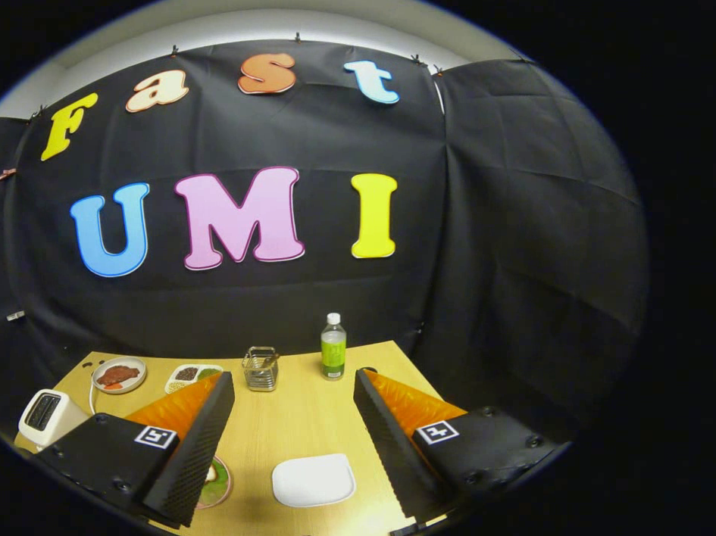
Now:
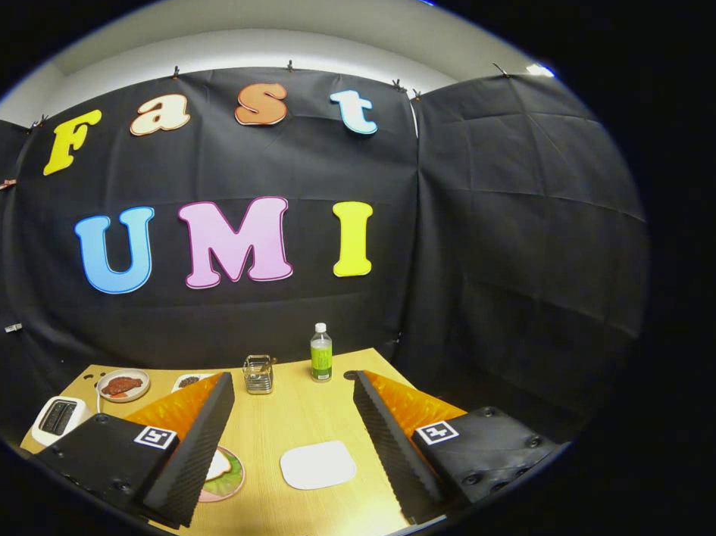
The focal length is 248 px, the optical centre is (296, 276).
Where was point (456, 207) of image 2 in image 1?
[488, 186]
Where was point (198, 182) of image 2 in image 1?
[196, 154]
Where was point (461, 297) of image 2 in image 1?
[492, 288]
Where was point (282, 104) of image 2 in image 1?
[291, 72]
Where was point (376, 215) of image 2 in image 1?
[401, 190]
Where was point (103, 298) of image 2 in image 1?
[100, 282]
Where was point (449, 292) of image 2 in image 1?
[479, 281]
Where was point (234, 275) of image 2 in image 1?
[237, 255]
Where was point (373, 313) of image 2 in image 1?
[394, 300]
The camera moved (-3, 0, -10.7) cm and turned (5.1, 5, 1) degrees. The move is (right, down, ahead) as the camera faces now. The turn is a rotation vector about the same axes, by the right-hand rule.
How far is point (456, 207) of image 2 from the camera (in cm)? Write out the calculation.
In image 1: (488, 186)
Lens distortion: too large to triangulate
Depth ≈ 83.5 cm
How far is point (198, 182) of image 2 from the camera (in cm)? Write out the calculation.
In image 1: (196, 154)
Lens distortion: too large to triangulate
Depth ≈ 75.3 cm
